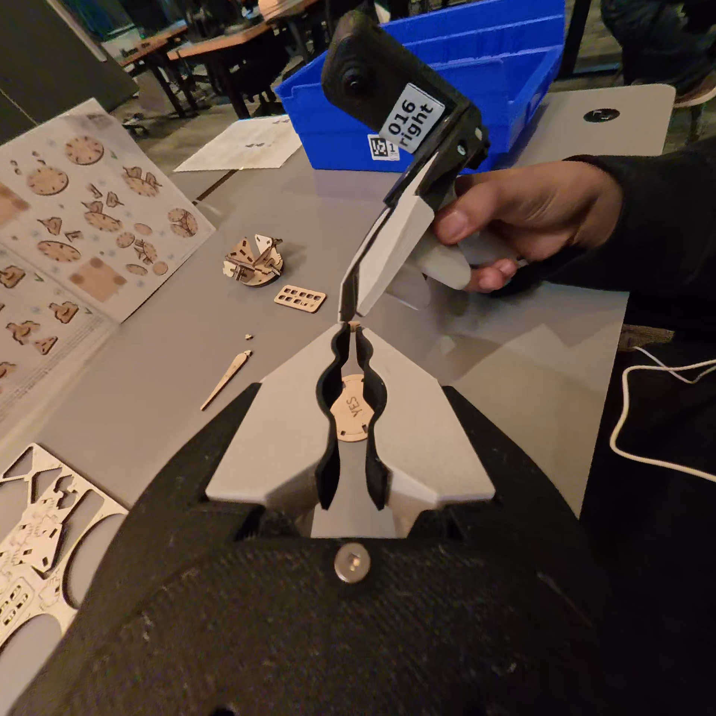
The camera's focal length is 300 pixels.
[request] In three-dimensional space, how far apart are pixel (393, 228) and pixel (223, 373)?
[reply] Straight line: 0.200 m.
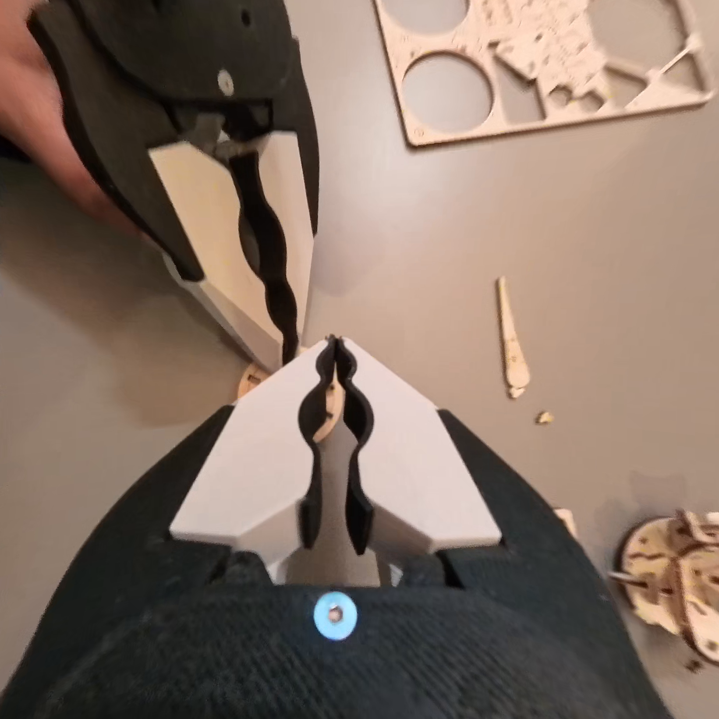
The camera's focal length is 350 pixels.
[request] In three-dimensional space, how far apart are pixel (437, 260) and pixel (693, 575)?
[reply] Straight line: 0.202 m.
